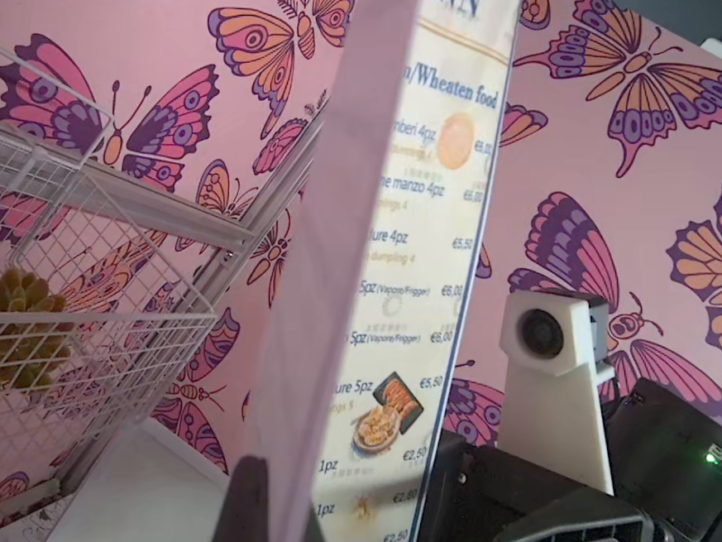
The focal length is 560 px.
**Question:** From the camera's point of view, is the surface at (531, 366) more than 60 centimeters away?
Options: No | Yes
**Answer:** No

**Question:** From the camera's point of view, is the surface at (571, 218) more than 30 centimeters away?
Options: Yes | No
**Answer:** Yes

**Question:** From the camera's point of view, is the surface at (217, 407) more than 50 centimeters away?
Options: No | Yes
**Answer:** Yes

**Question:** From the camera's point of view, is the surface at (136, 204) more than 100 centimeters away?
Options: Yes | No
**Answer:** No

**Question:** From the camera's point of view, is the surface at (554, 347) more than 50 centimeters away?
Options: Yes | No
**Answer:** No

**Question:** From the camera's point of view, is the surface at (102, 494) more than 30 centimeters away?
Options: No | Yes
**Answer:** Yes

